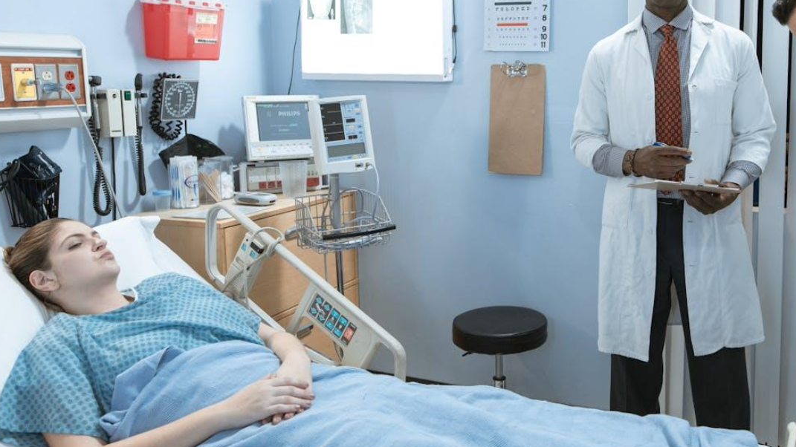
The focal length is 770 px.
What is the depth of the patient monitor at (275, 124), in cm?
305.3
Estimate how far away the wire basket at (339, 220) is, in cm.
267.8
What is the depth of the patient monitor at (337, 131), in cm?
274.8
